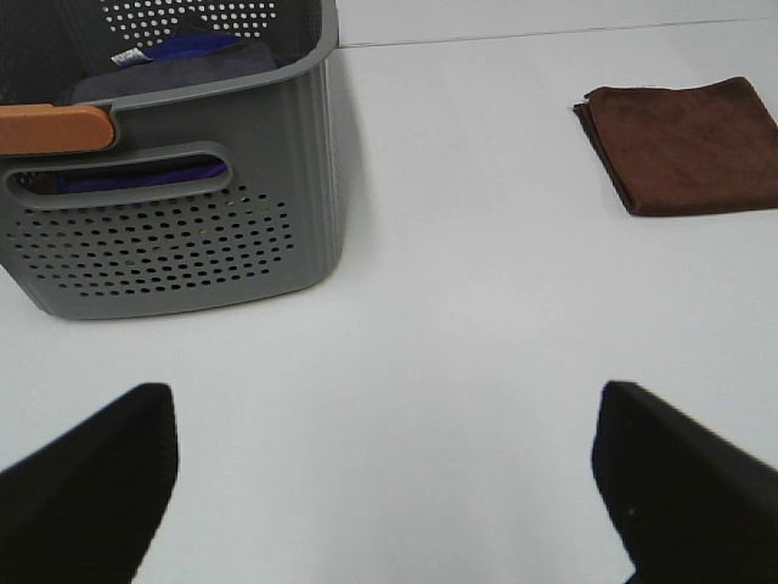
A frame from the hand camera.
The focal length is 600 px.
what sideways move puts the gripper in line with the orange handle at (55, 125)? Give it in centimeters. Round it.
left by 15

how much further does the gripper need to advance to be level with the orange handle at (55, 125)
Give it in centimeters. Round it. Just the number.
19

